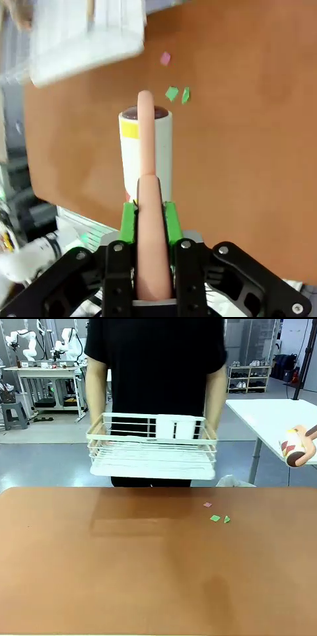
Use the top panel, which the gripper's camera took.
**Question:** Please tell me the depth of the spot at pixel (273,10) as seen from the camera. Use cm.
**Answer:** ~35.1 centimeters.

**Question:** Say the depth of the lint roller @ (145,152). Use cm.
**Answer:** ~16.3 centimeters.

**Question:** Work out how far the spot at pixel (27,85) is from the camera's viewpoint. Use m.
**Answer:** ~0.899 meters.

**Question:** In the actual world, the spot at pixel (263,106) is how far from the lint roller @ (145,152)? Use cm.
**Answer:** ~32.7 centimeters.

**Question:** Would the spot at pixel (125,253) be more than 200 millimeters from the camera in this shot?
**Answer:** Nope.

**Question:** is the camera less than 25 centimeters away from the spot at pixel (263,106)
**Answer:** Nope.

